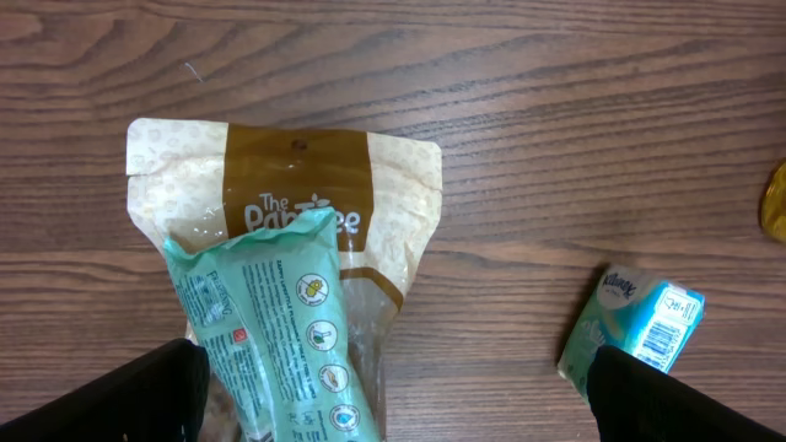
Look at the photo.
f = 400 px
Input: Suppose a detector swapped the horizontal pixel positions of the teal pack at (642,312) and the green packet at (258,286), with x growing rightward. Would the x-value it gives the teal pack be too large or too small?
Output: too small
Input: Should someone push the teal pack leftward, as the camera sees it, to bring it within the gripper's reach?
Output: yes
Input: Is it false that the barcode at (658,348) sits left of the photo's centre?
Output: yes
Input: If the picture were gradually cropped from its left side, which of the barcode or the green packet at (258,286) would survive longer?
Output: the barcode
